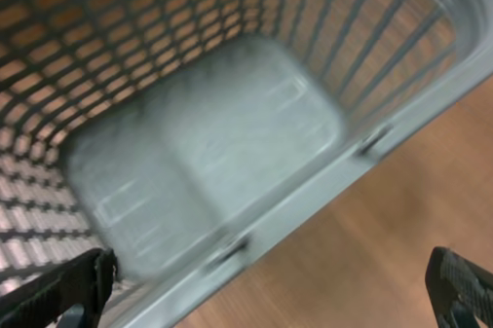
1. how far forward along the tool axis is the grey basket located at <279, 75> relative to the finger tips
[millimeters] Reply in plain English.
The along-axis distance from the fingertips to the grey basket located at <279, 75> works out to 404 mm.
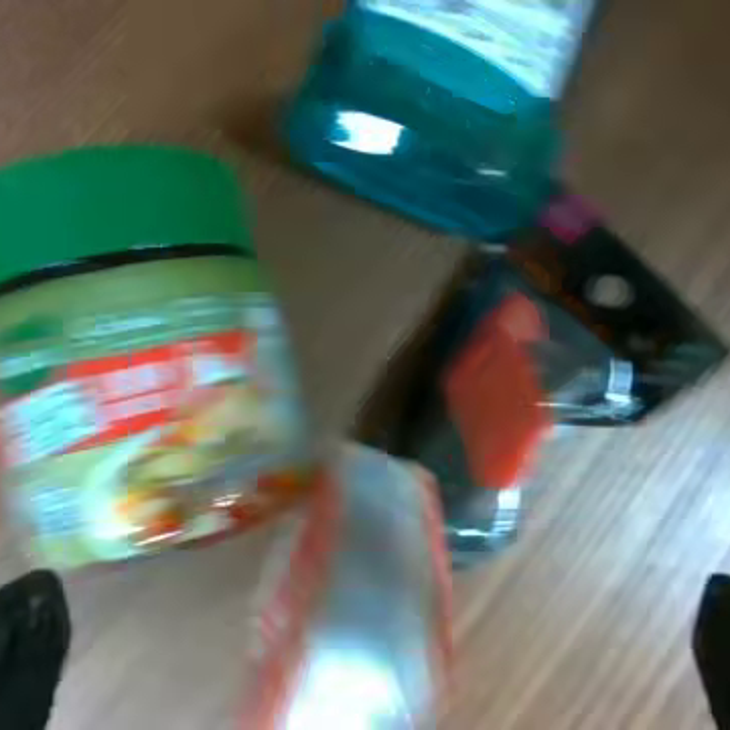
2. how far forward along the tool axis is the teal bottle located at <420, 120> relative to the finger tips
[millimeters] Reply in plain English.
The along-axis distance from the fingertips to the teal bottle located at <420, 120> works out to 108 mm.
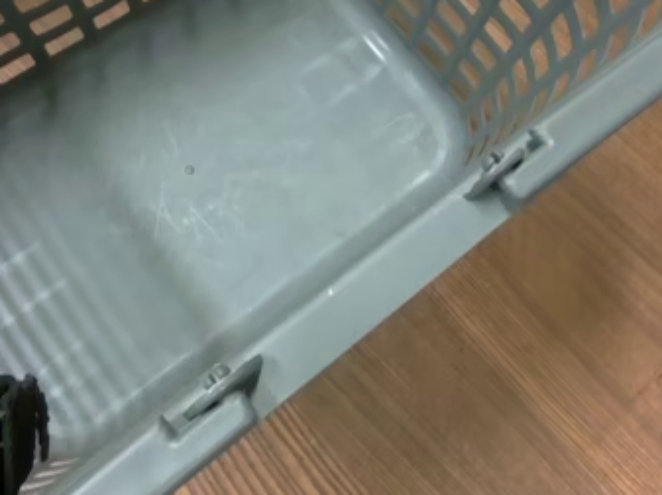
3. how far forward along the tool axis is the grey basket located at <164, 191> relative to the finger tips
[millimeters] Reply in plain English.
The along-axis distance from the fingertips to the grey basket located at <164, 191> works out to 309 mm.
